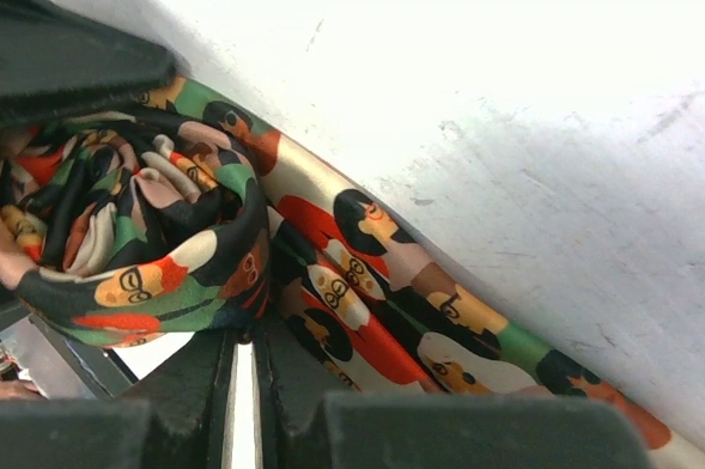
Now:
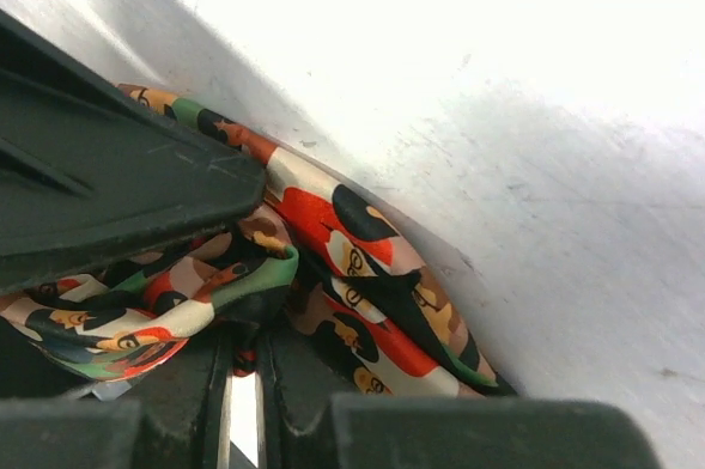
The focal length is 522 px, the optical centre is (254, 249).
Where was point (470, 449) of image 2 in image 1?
on the gripper
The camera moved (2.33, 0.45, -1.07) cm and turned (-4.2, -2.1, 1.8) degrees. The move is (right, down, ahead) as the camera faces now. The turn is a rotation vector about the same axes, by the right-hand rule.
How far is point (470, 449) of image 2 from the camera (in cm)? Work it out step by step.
Same point in image 1: it moves with the camera, so can't triangulate
Estimated depth ≈ 3.2 cm
